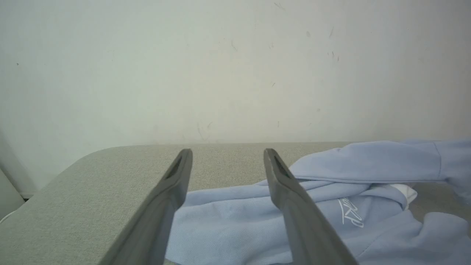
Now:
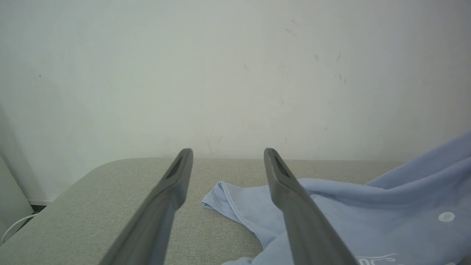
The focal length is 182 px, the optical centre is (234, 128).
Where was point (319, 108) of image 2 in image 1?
[312, 88]
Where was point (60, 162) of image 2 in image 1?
[48, 154]
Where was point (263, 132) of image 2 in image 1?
[254, 115]
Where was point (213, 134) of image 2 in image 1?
[203, 119]
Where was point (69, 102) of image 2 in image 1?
[51, 91]
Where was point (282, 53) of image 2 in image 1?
[271, 31]
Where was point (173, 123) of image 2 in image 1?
[160, 108]
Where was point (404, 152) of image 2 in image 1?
[398, 131]
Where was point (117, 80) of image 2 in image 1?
[98, 65]
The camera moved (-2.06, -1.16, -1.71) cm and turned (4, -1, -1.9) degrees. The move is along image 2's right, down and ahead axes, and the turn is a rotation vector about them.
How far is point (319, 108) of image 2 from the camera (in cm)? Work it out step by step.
In image 1: (312, 88)
Lens distortion: small
With the camera's turn undone = (312, 88) rotated by (-4, 1, 1.9) degrees = (316, 104)
Shift in y = 104 - 108 = -4 px, too small to triangulate
Depth: about 57.2 cm
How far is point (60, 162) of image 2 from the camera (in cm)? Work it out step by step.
In image 1: (48, 154)
Lens distortion: too large to triangulate
Depth: about 67.5 cm
